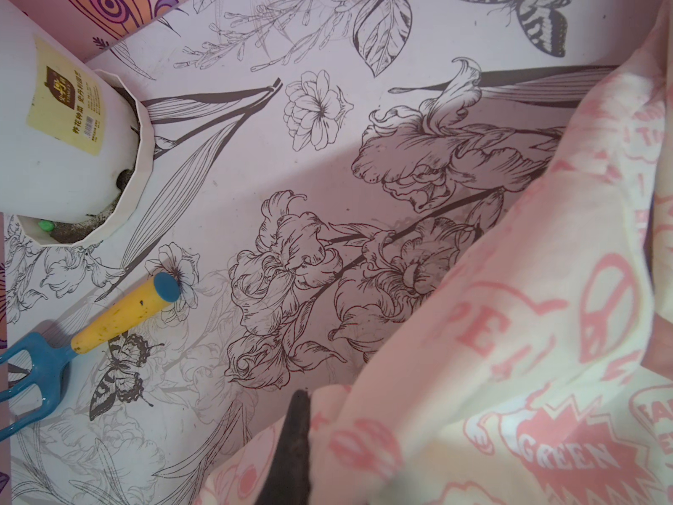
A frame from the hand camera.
whether the spot at pixel (209,20) is farther from the viewer than the spot at pixel (295,168)
Reply YES or NO.
YES.
The spot at pixel (384,291) is further than the spot at pixel (350,447) by how much? Answer in cm. Reply in plain English.
Subtracting the depth of the spot at pixel (350,447) from that of the spot at pixel (384,291) gives 12.3 cm.
Between the spot at pixel (132,226) and the spot at pixel (350,447), how far is it? Answer in cm. Reply in plain English.
distance from the spot at pixel (350,447) to the spot at pixel (132,226) is roughly 26.9 cm
Does the spot at pixel (150,142) fall at a range of less than 40 cm from the camera? Reply YES or NO.
YES.
The spot at pixel (237,18) — depth? Answer in cm. Reply in plain English.
The spot at pixel (237,18) has a depth from the camera of 25.6 cm.
